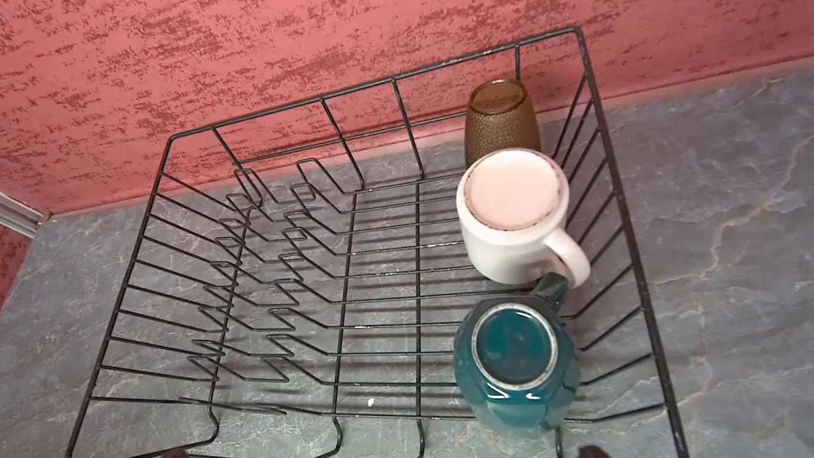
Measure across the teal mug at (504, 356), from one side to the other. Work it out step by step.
True size ≈ 6.7 cm
Opposite edges: (455, 364), (574, 347)
Apparent size = sqrt((574 - 455)^2 + (364 - 347)^2) = 120 px
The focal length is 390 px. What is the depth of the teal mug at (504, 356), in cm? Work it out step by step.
Depth = focal length * true size / apparent size = 390 * 6.7 / 120 = 21.8 cm
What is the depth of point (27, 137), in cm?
55.5
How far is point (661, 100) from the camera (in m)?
0.402
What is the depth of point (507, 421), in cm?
22.8
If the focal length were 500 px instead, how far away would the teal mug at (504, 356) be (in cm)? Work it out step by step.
Depth = focal length * true size / apparent size = 500 * 6.7 / 120 = 27.9 cm
